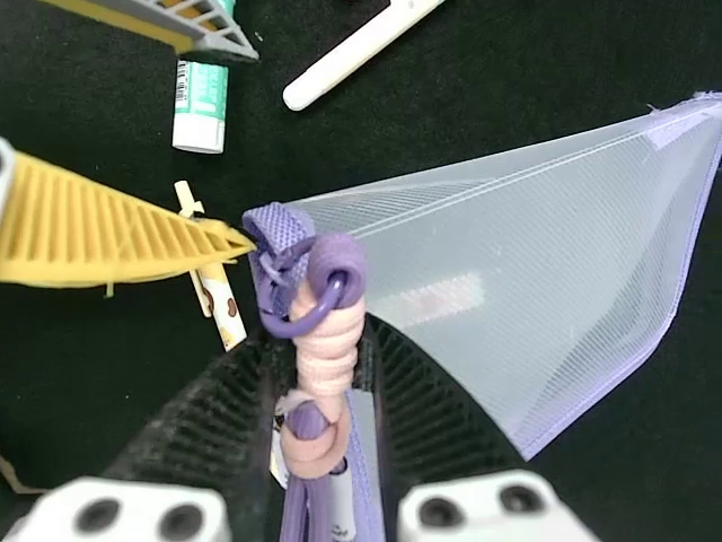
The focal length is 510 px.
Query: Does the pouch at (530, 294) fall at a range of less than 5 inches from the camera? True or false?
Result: false
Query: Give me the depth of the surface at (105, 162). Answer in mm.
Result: Roughly 219 millimeters.
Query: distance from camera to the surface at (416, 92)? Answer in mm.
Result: About 242 millimeters from the camera.
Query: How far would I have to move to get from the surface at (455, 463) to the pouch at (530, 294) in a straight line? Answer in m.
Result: Close to 0.180 meters.
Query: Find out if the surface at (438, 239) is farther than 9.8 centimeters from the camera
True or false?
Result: true
